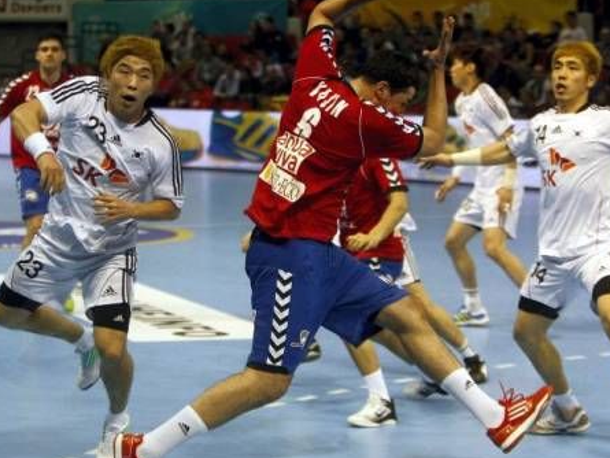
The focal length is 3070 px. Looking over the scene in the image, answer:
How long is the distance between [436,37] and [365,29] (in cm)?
284

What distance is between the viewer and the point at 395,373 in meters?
18.2

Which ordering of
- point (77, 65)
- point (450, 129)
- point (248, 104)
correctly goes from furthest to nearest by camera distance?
point (77, 65), point (248, 104), point (450, 129)

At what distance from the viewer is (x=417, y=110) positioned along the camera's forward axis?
47.4 meters

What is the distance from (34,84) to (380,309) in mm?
9274

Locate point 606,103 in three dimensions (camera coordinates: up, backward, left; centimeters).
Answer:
(175, -4294, -422)

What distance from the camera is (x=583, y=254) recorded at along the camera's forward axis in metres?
14.7

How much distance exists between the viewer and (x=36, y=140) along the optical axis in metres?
13.2

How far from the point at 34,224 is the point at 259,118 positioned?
26.7m

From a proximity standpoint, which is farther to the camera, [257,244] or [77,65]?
[77,65]

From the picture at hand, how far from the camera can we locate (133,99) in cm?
1360

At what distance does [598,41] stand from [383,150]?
35.6 meters

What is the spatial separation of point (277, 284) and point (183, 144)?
38.4 metres

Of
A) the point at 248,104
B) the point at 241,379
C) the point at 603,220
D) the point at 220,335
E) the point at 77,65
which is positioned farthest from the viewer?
the point at 77,65

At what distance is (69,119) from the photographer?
546 inches

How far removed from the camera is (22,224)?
111 ft

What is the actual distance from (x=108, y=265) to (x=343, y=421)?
198 centimetres

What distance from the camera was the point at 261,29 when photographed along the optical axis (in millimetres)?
55634

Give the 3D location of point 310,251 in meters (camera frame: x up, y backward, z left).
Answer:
(-0.09, -12.42, -0.02)

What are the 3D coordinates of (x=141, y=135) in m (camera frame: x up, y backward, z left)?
(0.42, -13.88, 0.74)

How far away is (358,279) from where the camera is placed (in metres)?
12.7

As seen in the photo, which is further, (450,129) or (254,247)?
(450,129)

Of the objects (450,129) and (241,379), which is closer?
(241,379)
